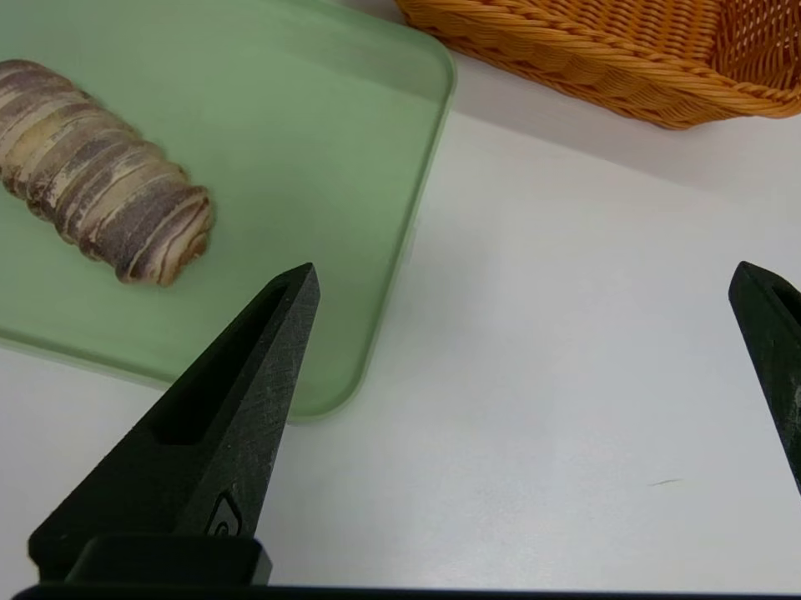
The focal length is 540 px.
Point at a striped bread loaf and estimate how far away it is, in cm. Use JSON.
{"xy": [80, 170], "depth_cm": 28.1}
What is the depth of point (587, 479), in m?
0.330
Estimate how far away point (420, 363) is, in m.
0.330
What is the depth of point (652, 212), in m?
0.380
